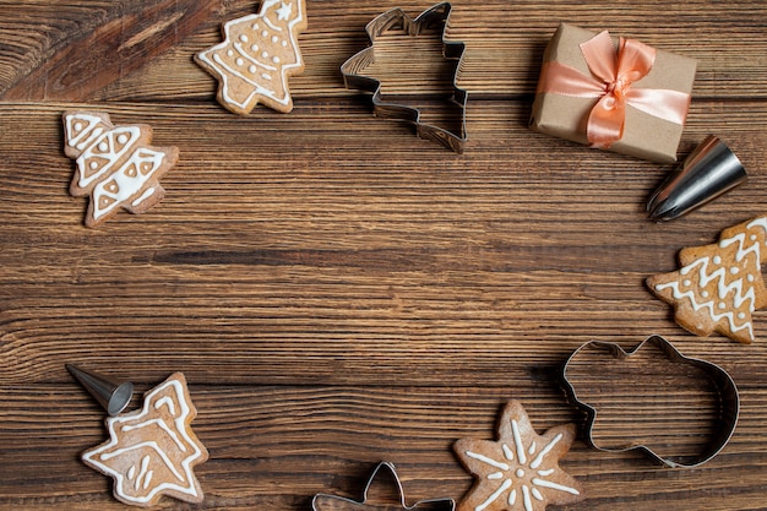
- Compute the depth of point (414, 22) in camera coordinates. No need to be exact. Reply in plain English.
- 559 mm or so.
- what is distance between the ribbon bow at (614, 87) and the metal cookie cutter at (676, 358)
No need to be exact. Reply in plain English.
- Somewhere around 131 mm.
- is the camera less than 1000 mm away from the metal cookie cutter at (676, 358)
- Yes
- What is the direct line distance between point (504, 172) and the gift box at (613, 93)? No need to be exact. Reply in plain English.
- I'd say 64 mm.
